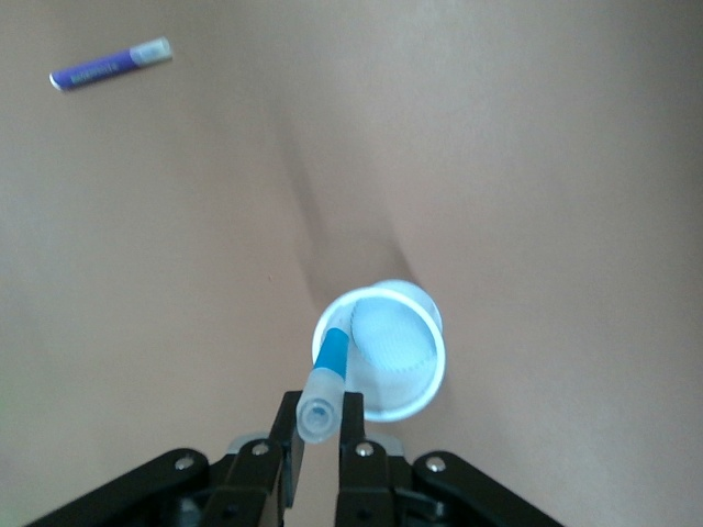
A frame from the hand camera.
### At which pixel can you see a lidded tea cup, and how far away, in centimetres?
Not found.

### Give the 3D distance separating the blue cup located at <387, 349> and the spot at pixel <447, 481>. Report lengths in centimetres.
27.3

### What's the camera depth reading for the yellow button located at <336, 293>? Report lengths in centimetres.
Not in this picture.

